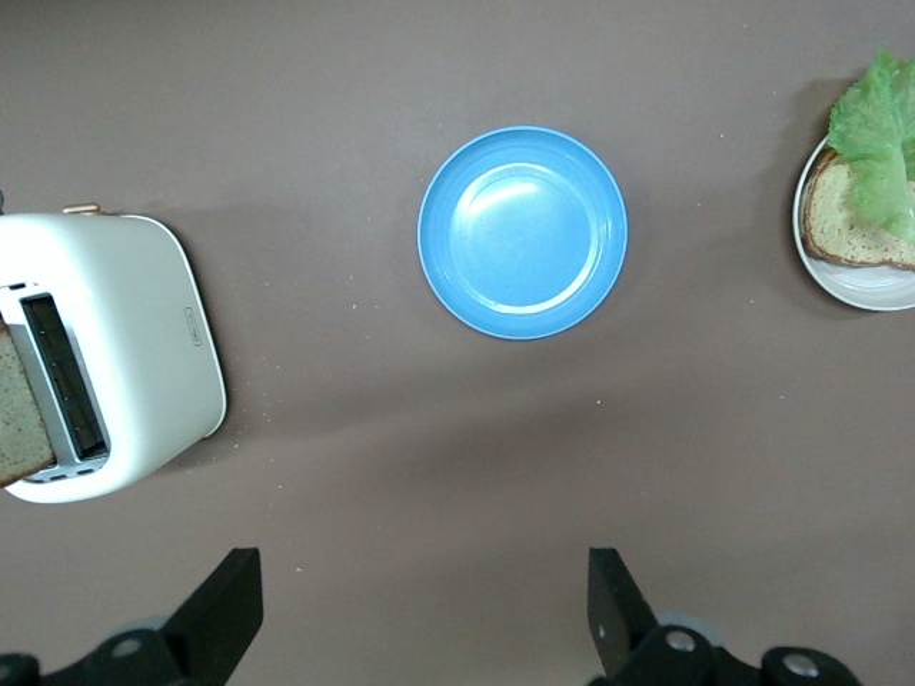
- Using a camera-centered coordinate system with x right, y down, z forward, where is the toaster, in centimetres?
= (-26.6, -2.5, 40.8)
